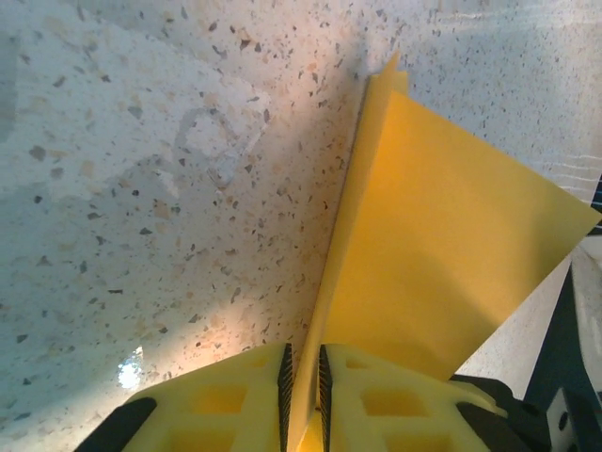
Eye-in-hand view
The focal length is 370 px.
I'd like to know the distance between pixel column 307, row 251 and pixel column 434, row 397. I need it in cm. 6.9
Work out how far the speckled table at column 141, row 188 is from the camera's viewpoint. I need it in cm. 8.2
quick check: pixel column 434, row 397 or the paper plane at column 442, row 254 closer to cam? pixel column 434, row 397
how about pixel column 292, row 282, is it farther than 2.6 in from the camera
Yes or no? Yes
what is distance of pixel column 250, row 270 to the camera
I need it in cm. 11.1
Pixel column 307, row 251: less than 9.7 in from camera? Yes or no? Yes
